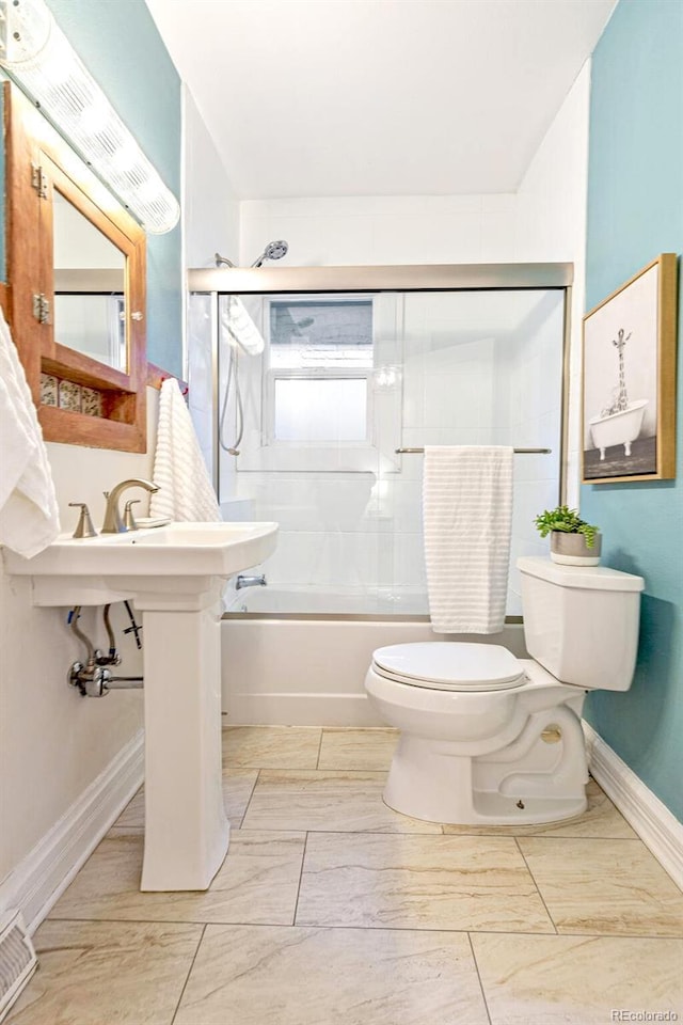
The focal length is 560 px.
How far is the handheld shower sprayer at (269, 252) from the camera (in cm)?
269.7
